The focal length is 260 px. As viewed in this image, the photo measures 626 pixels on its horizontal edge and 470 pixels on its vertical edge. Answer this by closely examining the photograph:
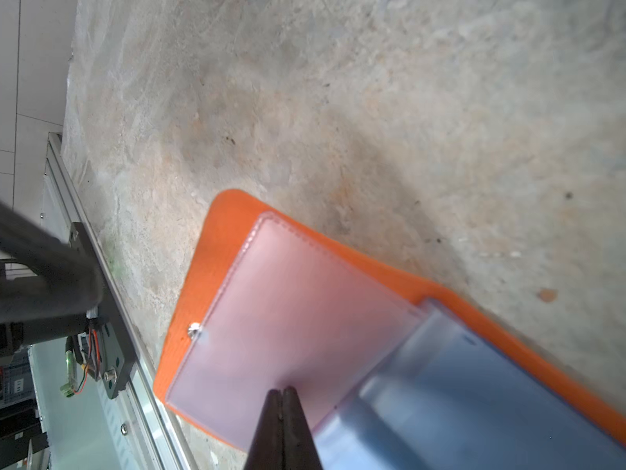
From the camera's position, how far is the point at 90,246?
278 mm

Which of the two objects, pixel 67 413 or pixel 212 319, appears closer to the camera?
pixel 212 319

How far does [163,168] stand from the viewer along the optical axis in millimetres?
192

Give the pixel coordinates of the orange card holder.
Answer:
(224, 228)

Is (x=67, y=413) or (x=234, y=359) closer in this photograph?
(x=234, y=359)

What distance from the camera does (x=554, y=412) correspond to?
73 mm

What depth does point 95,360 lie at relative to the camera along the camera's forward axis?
0.769 feet

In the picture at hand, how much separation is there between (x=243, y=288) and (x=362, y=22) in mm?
104

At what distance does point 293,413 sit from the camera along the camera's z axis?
75 millimetres

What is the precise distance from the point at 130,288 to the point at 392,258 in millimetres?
240

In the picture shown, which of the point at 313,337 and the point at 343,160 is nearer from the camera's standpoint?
the point at 313,337

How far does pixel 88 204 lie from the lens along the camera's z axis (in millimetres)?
289

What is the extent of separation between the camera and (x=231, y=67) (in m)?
0.150

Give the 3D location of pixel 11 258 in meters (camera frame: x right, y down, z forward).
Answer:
(-0.084, 0.006, 0.062)

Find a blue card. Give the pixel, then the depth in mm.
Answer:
(484, 386), 77 mm

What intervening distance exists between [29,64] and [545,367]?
1.928 ft

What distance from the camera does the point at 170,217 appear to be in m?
0.187

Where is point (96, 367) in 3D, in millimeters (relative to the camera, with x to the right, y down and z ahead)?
(-222, 127, 234)

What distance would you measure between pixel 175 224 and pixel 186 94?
8.4cm
